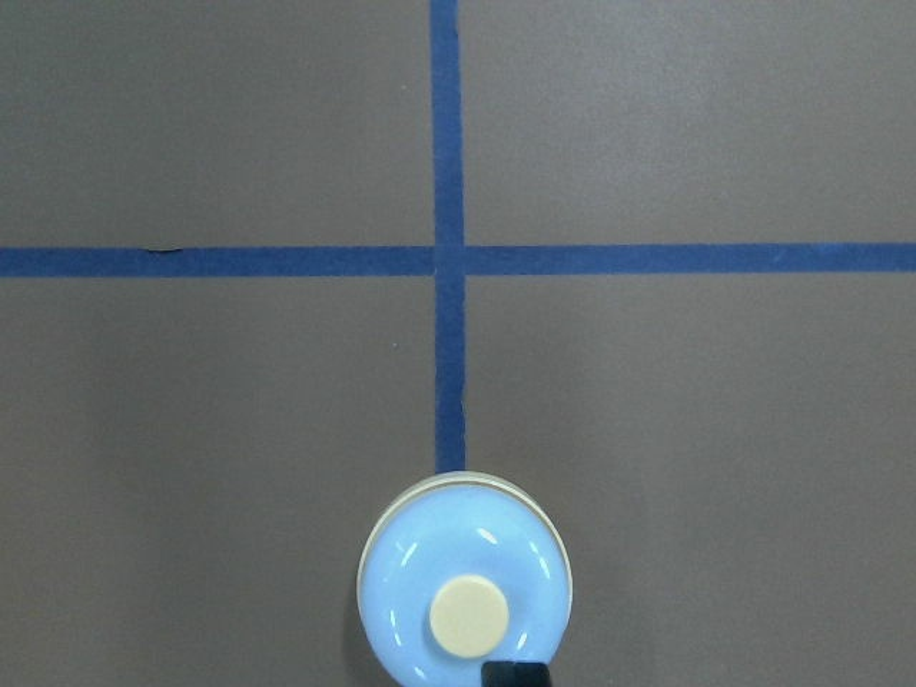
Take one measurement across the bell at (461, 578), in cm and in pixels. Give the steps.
Physical size ≈ 5.9 cm
Edge pixels: (357, 578), (570, 578)
Apparent size = 570 − 357 = 213 px
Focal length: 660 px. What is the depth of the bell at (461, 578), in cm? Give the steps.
Distance from the camera = focal length × physical size / apparent size = 660 × 5.9 / 213 = 18.3 cm
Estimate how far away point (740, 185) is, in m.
0.217
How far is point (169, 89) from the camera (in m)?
0.220
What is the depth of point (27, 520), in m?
0.207
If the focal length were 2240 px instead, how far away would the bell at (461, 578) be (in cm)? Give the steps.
Distance from the camera = focal length × physical size / apparent size = 2240 × 5.9 / 213 = 62.0 cm
